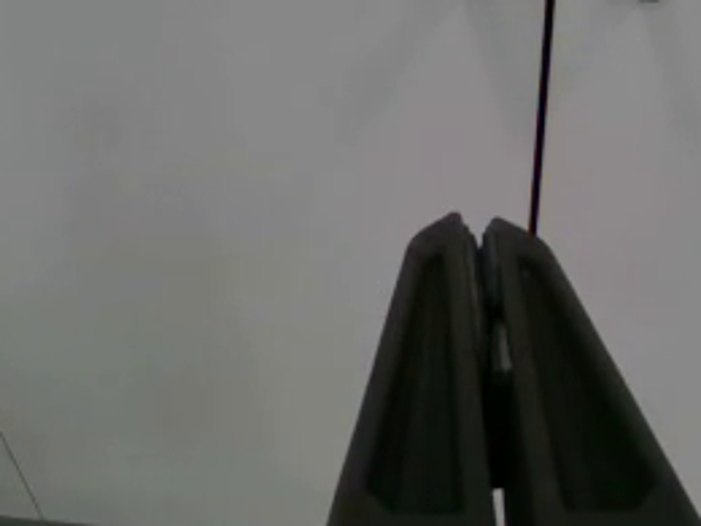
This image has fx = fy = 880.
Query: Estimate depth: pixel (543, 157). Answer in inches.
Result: approx. 16.3in
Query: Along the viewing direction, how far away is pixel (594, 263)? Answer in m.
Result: approx. 0.447m
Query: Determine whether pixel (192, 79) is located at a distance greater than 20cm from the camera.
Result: yes
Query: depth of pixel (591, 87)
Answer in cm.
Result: approx. 38.7cm
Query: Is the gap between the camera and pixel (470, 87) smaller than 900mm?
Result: yes
